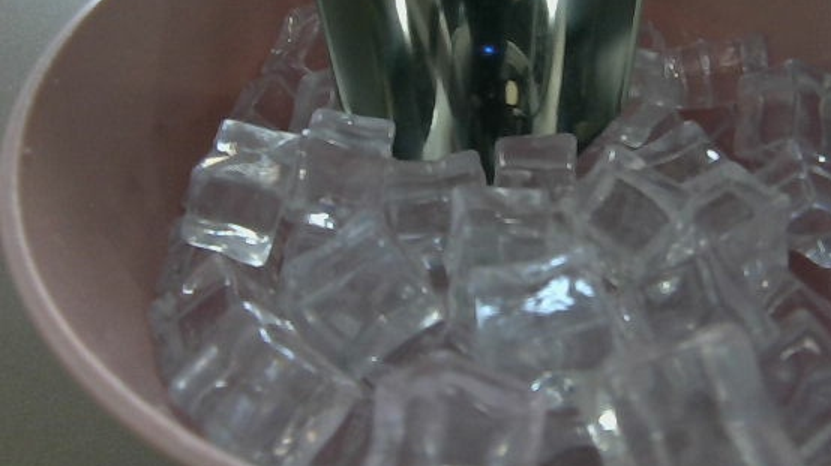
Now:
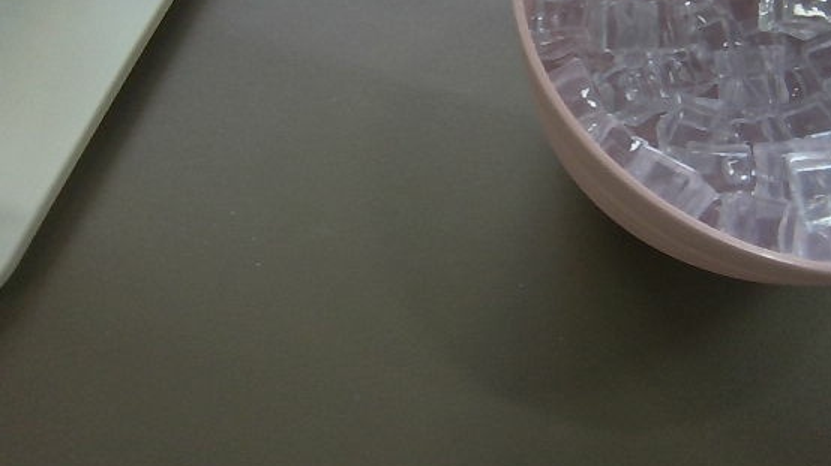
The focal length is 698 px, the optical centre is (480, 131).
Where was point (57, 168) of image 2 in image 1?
out of view
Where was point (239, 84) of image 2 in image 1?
out of view
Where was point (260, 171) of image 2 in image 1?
out of view
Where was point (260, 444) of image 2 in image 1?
out of view
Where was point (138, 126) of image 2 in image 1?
out of view
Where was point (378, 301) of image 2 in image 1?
out of view
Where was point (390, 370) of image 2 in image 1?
out of view
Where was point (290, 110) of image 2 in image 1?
out of view
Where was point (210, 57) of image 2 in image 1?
out of view
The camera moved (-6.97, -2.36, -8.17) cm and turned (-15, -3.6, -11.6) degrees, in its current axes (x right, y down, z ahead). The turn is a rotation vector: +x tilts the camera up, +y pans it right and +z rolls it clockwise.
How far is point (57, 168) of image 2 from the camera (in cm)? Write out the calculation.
Same point in image 1: out of view, so can't triangulate
Estimated depth ≈ 28.0 cm
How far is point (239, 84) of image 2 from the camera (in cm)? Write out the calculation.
Same point in image 1: out of view, so can't triangulate
Estimated depth ≈ 31.1 cm
